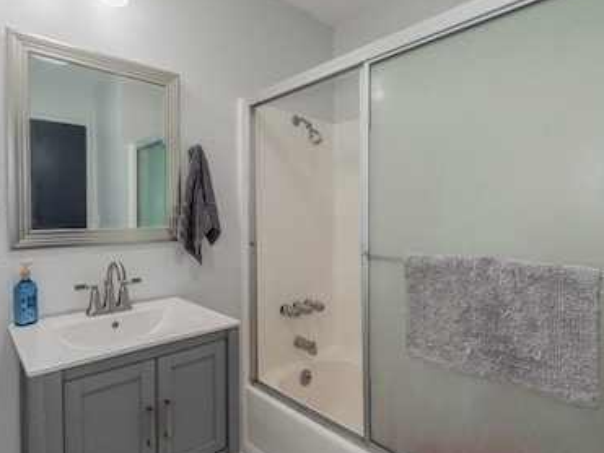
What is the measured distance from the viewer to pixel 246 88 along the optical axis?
1.88 metres

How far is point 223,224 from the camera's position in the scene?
5.82 feet

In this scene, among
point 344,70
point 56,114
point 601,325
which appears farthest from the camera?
point 344,70

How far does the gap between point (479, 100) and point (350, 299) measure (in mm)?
1376

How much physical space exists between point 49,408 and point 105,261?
604 millimetres

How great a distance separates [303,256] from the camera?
2197mm

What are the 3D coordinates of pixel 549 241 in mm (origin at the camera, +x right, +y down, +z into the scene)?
(652, 41, 1112)

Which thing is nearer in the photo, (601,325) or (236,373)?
(601,325)

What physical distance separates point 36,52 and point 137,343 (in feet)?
3.43

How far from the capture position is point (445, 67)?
1266 mm

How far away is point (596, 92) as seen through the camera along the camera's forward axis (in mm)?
1048

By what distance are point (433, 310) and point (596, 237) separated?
0.46 meters

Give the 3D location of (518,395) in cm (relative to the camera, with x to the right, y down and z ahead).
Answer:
(60, 48, 116)

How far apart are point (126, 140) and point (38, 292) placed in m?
0.66

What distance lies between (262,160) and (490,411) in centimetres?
139

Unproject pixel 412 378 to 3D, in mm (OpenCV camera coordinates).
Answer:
(363, 525, 1357)

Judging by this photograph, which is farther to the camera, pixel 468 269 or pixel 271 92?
pixel 271 92

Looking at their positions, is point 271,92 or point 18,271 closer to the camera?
point 18,271

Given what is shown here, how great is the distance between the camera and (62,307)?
4.09 feet

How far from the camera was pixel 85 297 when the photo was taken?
130 cm

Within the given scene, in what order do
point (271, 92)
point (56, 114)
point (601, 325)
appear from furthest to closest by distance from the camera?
point (271, 92) > point (56, 114) > point (601, 325)

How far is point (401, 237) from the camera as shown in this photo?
137cm

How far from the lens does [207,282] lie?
1710 mm
